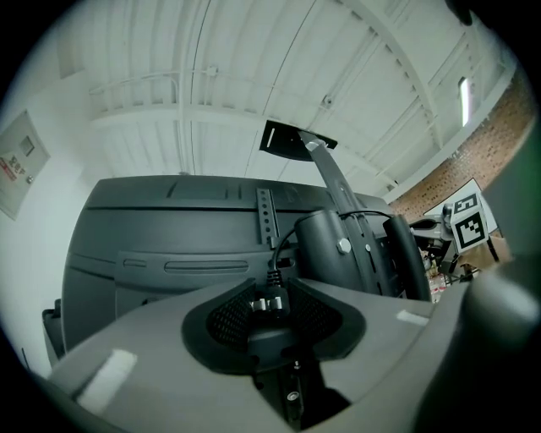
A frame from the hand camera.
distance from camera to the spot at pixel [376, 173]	188.9 centimeters
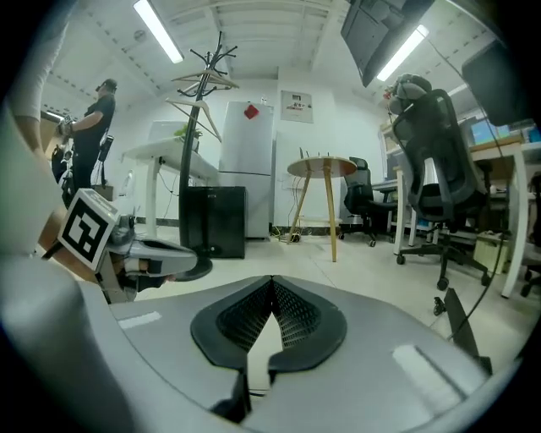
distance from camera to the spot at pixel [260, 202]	122.0 centimeters
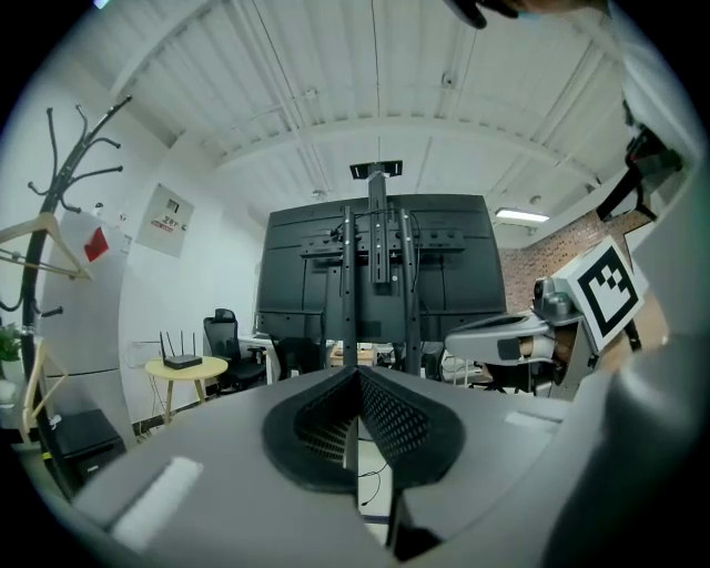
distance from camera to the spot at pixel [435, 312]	59.3 centimeters
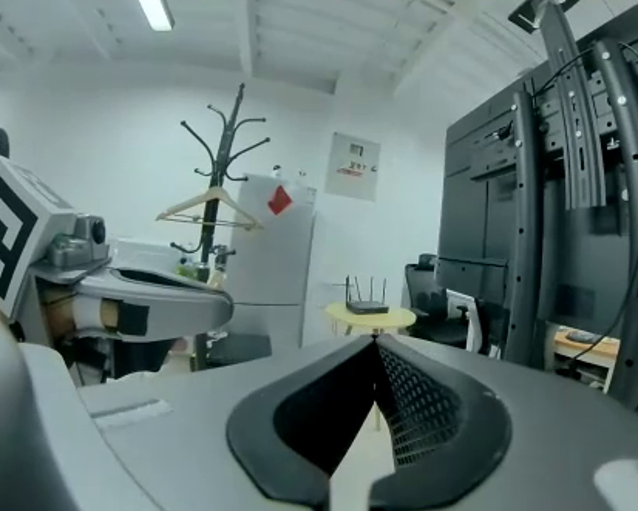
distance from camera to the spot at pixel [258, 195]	149.4 centimeters
